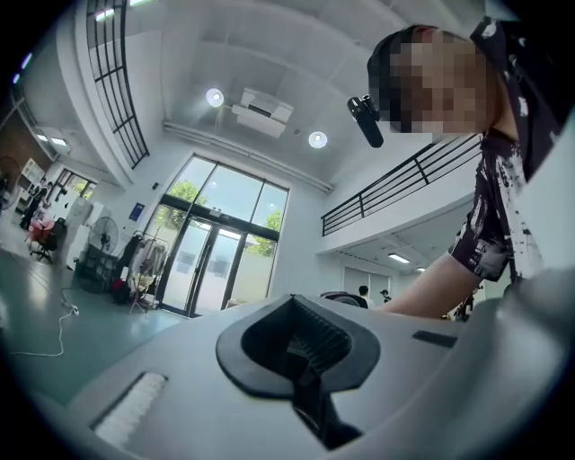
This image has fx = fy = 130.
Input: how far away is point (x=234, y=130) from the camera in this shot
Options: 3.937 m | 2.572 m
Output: 3.937 m
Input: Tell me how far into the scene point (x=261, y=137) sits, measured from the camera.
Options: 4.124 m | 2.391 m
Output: 4.124 m
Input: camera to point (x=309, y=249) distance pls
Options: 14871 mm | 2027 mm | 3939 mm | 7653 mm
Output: 3939 mm
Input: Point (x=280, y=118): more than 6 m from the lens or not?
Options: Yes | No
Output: No
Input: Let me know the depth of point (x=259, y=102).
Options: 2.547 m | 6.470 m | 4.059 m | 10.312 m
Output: 2.547 m
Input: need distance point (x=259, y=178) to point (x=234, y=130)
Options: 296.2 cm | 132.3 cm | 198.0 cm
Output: 198.0 cm
